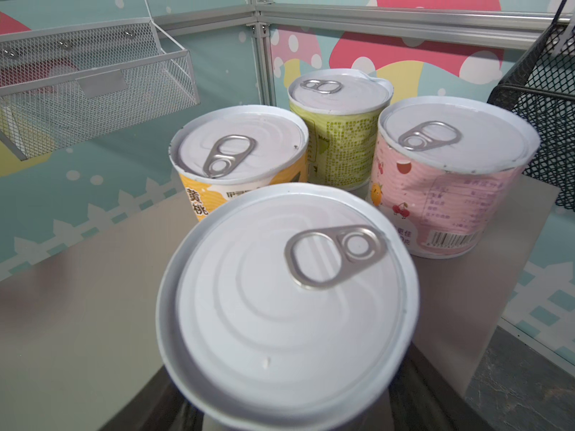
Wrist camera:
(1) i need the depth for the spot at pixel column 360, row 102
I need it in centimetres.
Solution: 15.4 cm.
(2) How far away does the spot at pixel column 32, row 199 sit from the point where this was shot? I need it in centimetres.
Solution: I'd estimate 46.4 cm.
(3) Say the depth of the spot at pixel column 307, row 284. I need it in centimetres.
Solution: I'd say 6.9 cm.
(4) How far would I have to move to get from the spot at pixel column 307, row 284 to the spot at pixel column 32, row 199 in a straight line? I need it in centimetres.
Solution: It's about 61.8 cm.
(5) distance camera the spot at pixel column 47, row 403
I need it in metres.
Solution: About 0.112 m from the camera.
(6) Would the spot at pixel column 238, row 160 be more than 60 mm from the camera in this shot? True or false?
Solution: True.
